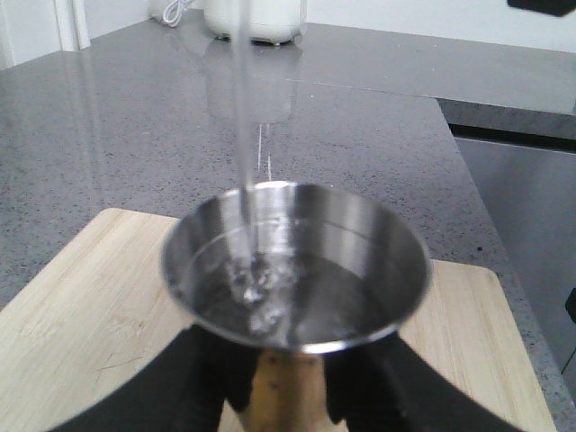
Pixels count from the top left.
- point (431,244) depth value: 35.1 cm.
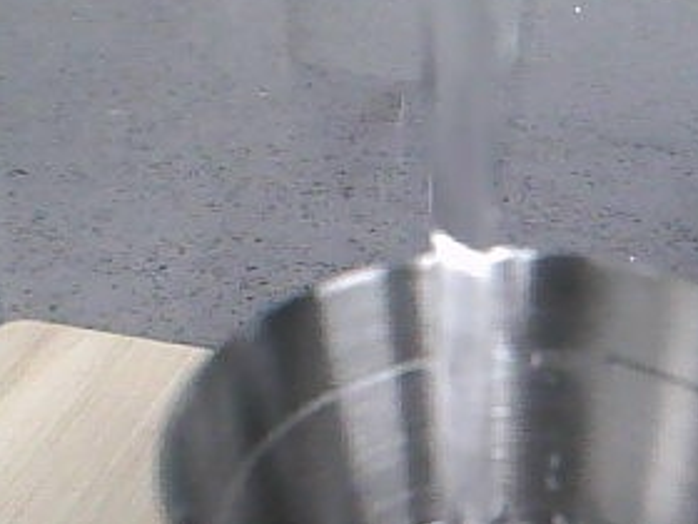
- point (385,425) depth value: 9.8 cm.
